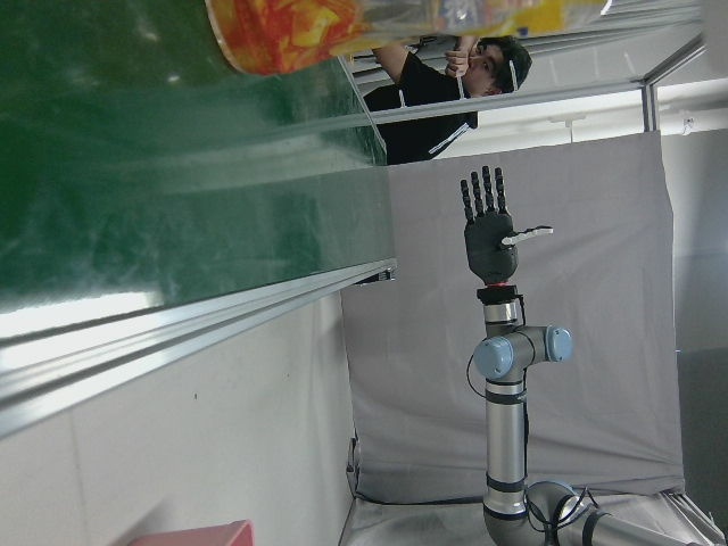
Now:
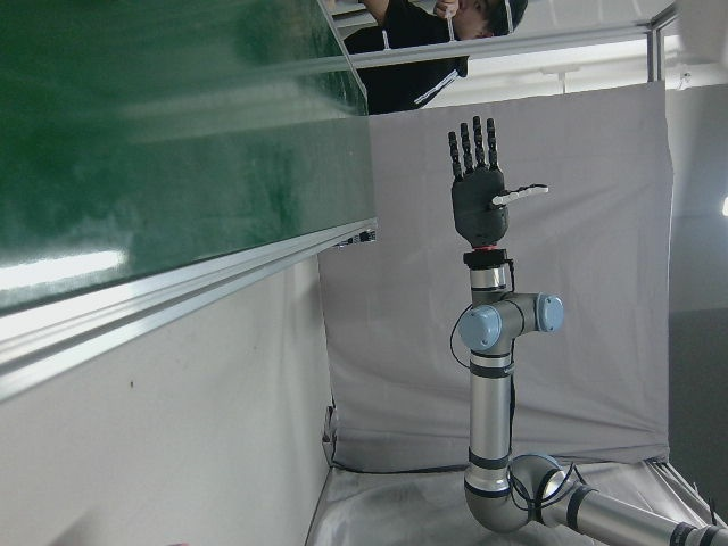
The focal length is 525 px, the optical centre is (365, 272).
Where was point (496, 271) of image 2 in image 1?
[507, 305]
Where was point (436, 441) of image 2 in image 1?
[455, 473]
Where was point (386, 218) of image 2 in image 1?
[404, 258]
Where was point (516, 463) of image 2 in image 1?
[533, 490]
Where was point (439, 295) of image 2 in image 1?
[455, 330]
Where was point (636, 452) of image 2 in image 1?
[652, 483]
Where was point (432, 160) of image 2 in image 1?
[446, 205]
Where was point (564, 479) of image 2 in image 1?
[578, 502]
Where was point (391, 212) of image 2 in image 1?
[409, 253]
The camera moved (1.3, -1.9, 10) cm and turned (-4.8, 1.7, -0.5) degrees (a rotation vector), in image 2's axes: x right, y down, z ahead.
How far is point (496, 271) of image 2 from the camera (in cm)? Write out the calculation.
Same point in image 1: (507, 305)
Lens distortion: small
Corrected for the turn = (507, 305) rotated by (4.8, -1.7, 0.5) degrees = (490, 262)
Disparity in y = 262 − 271 = -9 px, too small to triangulate
Estimated depth ≈ 101.6 cm
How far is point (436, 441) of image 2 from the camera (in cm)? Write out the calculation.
Same point in image 1: (455, 473)
Lens distortion: small
Corrected for the turn = (455, 473) rotated by (4.8, -1.7, 0.5) degrees = (435, 424)
Disparity in y = 424 − 441 = -17 px
Pixels from centre = 424 − 272 = 152 px
Depth = (focal length × move down − pixels from centre × move ahead) / disparity = (525 × (-1.9) − 152 × 10) / (-17) = (-997.5 − 1520) / (-17) = -2517.5 / (-17) = 148.1 cm
